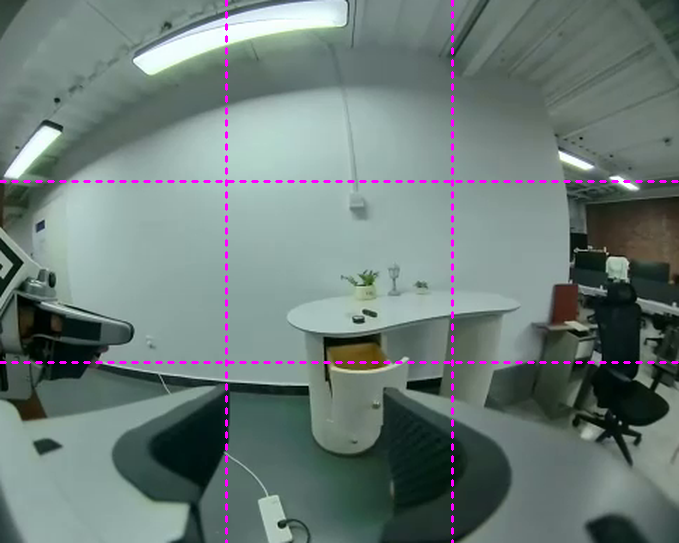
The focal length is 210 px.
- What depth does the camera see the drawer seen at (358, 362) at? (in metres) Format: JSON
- {"estimate_m": 0.92}
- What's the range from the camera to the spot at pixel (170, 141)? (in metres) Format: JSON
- {"estimate_m": 1.22}
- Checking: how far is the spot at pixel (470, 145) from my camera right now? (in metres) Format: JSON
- {"estimate_m": 1.36}
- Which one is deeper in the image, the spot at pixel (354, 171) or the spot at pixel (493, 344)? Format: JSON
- {"estimate": "spot at pixel (354, 171)"}
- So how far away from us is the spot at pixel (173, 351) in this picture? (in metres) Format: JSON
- {"estimate_m": 1.35}
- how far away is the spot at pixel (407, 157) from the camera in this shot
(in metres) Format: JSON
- {"estimate_m": 1.34}
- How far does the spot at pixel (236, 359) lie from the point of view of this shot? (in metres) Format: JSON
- {"estimate_m": 1.38}
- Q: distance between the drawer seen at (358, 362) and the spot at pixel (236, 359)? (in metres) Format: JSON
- {"estimate_m": 1.00}
